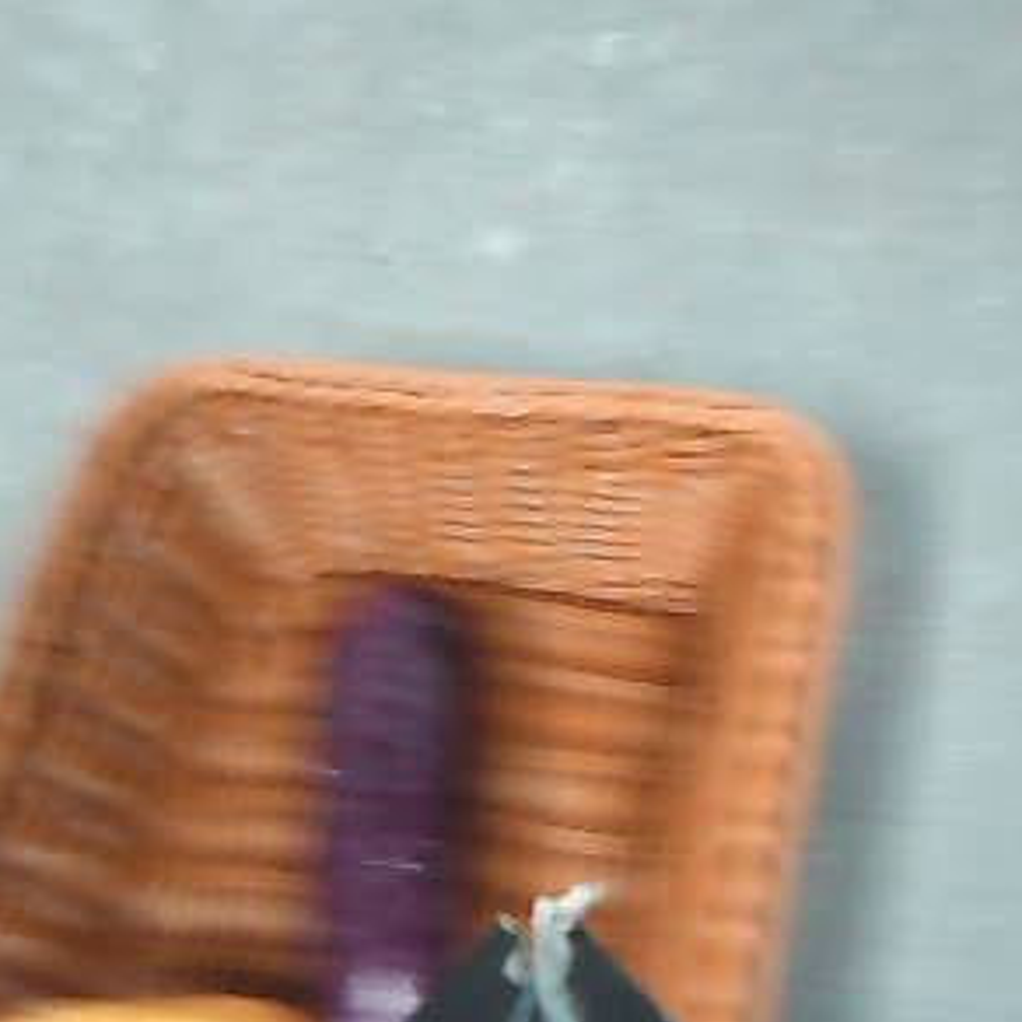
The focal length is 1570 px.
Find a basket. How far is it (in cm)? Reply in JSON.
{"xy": [635, 537], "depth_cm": 40.0}
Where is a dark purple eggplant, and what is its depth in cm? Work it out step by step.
Position in the image: (400, 649)
Edge pixels: (332, 827), (454, 832)
Size in the image = √((454 − 332)² + (832 − 827)²) = 122 px
True size ≈ 2.9 cm
Depth = focal length × true size ÷ size in the image = 1570 × 2.9 ÷ 122 = 37.3 cm
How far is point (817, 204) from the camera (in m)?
0.479
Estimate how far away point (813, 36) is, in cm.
51.0
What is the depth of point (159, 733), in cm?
40.4
